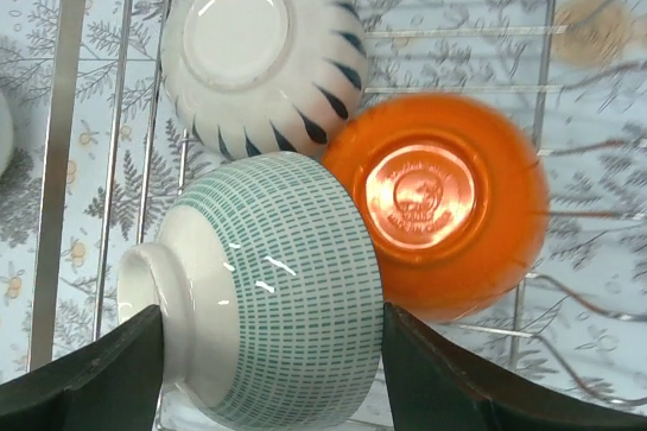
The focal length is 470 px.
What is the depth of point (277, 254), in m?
0.138
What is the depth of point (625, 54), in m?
0.239
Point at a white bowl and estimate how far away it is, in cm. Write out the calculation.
Location: (264, 61)
Endpoints: (162, 62), (367, 62)
Size in pixels = 367 - 162 = 205 px
Actual size: about 10.0 cm
Depth = focal length * actual size / size in pixels = 470 * 10.0 / 205 = 22.9 cm
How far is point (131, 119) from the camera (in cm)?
31.9
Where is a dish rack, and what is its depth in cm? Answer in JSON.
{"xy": [417, 55], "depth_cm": 26.8}
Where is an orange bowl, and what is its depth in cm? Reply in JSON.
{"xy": [441, 173], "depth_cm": 18.5}
